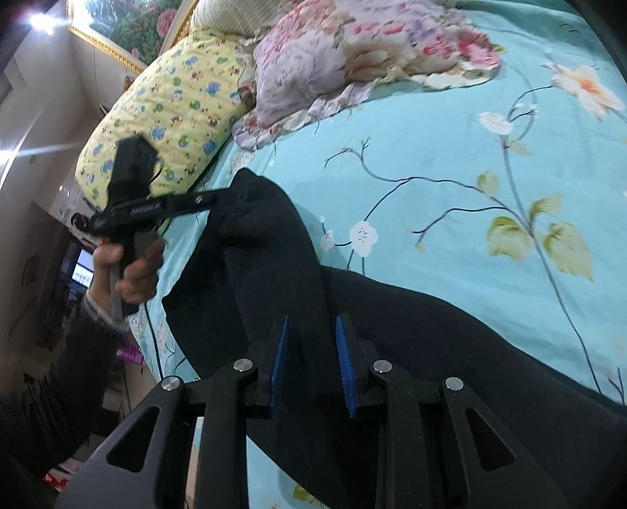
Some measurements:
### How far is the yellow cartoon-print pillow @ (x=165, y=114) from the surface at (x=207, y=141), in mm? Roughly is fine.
131

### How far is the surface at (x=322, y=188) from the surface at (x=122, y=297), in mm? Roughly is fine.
252

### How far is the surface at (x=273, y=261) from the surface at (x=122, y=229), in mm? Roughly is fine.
164

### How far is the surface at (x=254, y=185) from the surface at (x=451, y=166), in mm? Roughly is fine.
191

